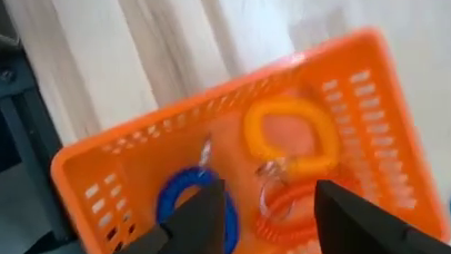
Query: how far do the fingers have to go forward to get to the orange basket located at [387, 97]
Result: It's 7.0 cm.
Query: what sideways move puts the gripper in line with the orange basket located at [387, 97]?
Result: Roughly 6.0 cm right.
